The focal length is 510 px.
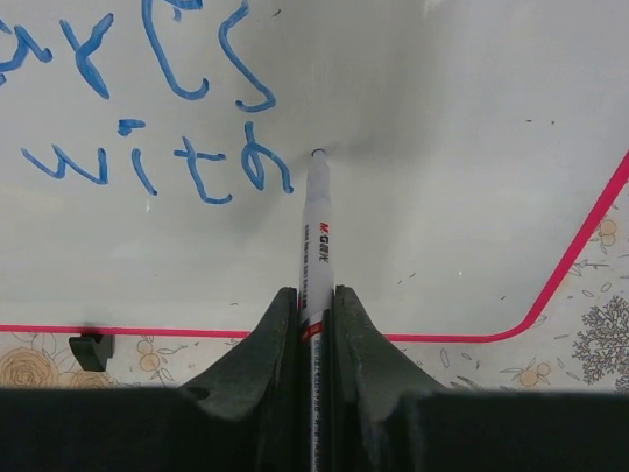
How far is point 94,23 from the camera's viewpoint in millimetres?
150

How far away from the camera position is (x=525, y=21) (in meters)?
0.14

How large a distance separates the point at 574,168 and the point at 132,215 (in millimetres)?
174

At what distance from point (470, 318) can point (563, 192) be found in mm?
88

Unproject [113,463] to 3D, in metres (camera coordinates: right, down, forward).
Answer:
(-0.012, 0.014, 0.031)

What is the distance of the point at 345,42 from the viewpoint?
0.15 m

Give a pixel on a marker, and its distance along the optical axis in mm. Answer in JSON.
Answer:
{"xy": [319, 226], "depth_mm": 151}

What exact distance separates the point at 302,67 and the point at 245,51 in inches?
0.71

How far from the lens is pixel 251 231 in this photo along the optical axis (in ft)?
0.71

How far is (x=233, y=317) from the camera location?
27.1 centimetres

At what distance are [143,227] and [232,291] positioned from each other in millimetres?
56

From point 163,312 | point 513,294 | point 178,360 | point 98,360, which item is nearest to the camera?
point 513,294

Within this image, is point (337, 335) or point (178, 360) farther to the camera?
point (178, 360)

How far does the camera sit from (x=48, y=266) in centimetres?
24.6

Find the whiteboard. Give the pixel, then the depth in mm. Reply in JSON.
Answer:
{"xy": [473, 127], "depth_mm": 168}

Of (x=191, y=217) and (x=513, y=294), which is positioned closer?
(x=191, y=217)

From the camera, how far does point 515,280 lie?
226mm

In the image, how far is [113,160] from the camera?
0.19 m

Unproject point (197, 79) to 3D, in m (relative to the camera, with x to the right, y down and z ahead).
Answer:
(-0.038, -0.050, 0.162)
